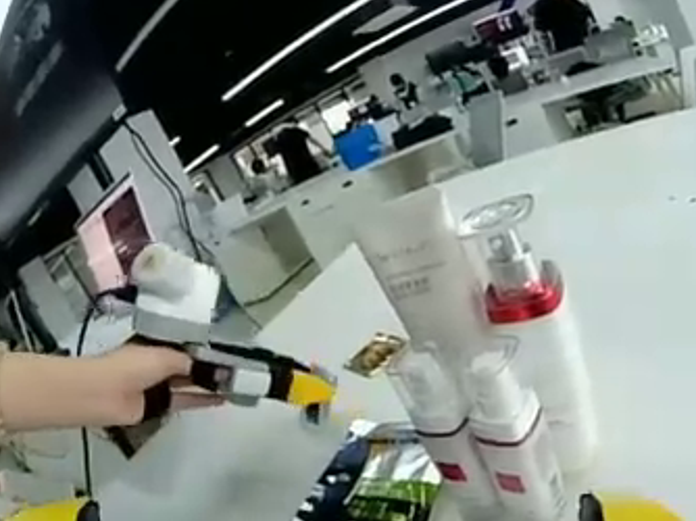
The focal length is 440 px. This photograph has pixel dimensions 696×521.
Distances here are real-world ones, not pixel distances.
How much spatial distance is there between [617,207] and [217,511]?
1.993 ft

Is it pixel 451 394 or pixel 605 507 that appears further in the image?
pixel 451 394

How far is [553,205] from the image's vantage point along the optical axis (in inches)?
25.49

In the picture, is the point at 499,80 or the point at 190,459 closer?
the point at 190,459

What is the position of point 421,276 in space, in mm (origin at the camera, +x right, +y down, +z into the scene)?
(38, 8, 226)

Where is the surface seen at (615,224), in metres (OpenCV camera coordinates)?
(0.338, -0.055, 0.484)

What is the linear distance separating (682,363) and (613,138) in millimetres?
764

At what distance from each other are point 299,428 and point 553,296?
321 mm

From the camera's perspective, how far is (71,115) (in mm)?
605

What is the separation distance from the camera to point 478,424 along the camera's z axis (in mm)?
182

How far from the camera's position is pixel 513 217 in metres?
0.187

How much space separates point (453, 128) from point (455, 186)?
1.639 metres

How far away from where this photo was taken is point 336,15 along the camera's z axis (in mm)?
4628

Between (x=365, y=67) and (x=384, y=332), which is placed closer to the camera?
(x=384, y=332)

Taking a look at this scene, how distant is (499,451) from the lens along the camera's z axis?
179 mm

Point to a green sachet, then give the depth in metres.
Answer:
(363, 519), 0.265 metres

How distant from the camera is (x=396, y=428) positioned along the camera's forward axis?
346 mm

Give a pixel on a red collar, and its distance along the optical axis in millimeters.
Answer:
[524,305], 189 millimeters

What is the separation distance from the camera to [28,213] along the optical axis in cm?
75.1

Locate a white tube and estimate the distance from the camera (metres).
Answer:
(411, 271), 0.228 metres
